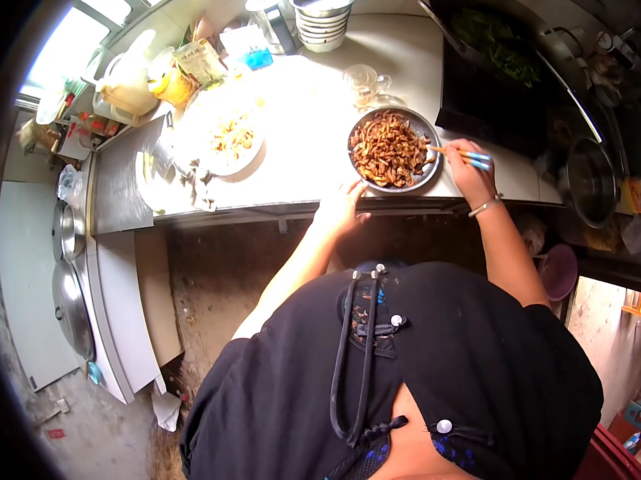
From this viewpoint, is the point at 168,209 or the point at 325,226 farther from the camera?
the point at 168,209

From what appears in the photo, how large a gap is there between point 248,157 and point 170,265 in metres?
1.381

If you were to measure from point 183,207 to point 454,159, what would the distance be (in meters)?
0.680

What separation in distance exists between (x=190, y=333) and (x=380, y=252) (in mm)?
1479

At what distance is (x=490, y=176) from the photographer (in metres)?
0.302

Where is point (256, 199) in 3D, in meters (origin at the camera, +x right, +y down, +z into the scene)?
(-0.160, -0.099, 0.593)

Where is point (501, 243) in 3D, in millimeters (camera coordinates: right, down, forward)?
(267, 3, 296)

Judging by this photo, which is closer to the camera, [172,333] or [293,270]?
[293,270]

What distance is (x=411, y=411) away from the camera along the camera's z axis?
0.135 metres

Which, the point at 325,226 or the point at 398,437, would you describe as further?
the point at 325,226

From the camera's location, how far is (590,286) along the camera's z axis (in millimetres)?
986

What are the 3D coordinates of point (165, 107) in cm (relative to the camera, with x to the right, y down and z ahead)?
(-59.2, -47.6, 67.6)

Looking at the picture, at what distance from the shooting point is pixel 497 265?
0.298 meters

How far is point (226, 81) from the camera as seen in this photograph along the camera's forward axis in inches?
23.44

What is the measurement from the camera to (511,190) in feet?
1.528

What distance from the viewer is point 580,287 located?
1.007m

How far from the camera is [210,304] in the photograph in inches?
59.95

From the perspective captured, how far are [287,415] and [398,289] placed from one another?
173mm

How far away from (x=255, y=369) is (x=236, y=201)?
487 mm

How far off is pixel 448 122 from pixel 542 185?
324 millimetres

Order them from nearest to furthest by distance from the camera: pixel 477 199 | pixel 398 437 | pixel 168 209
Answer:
1. pixel 398 437
2. pixel 477 199
3. pixel 168 209

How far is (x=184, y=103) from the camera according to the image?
2.011 ft

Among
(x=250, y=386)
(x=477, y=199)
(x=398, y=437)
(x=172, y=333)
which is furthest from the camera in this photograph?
(x=172, y=333)
